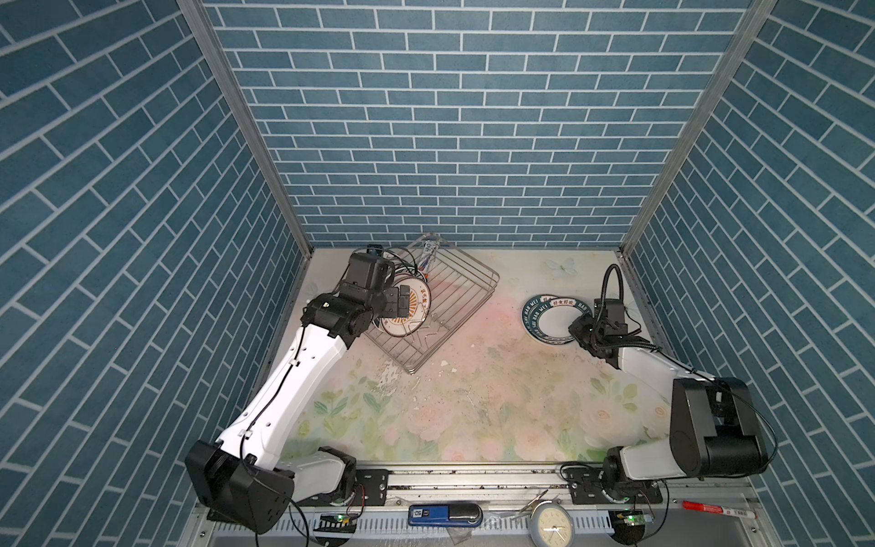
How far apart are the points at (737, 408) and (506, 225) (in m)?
0.845
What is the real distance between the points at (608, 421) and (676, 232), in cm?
59.1
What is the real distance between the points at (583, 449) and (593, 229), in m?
0.737
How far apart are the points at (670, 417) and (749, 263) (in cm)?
49.6
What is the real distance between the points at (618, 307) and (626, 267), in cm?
59.0
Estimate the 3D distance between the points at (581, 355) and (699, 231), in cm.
45.9
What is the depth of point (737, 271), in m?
0.788
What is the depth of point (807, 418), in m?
0.633
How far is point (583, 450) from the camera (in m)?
0.810
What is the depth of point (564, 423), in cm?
84.9
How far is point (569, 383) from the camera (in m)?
0.919
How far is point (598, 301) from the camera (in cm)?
75.6
